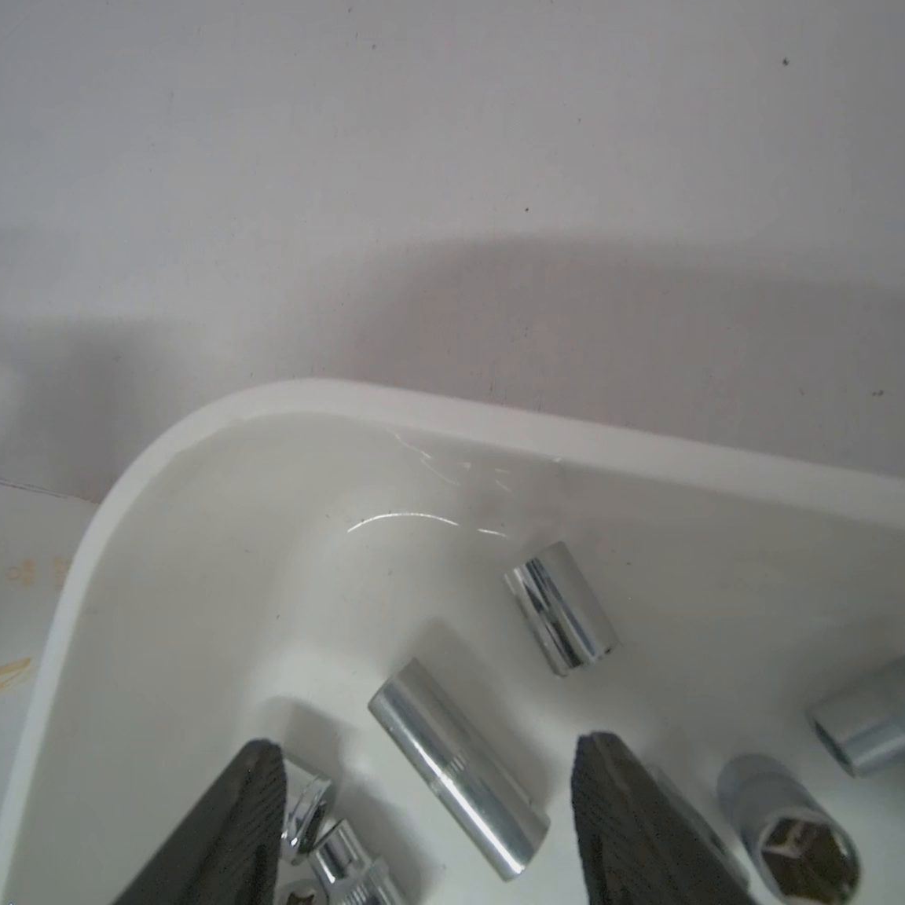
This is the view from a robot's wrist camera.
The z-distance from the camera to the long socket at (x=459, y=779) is 122 mm.
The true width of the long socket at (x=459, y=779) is 16 mm.
